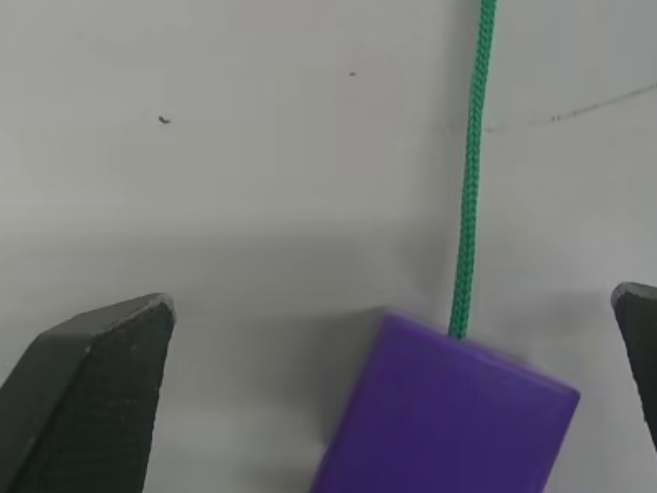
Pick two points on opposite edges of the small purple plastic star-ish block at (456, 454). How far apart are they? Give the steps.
True size: about 2.8 cm
Edges: (347, 407), (541, 491)
Apparent size = sqrt((541 - 347)^2 + (491 - 407)^2) = 211 px
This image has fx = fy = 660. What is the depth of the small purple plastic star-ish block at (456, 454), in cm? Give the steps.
Depth = focal length * true size / apparent size = 660 * 2.8 / 211 = 8.8 cm
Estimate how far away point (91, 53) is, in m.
0.121
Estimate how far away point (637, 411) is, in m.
0.104
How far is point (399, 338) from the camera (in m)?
0.089
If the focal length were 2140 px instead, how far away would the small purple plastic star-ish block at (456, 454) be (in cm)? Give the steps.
Depth = focal length * true size / apparent size = 2140 * 2.8 / 211 = 28.4 cm
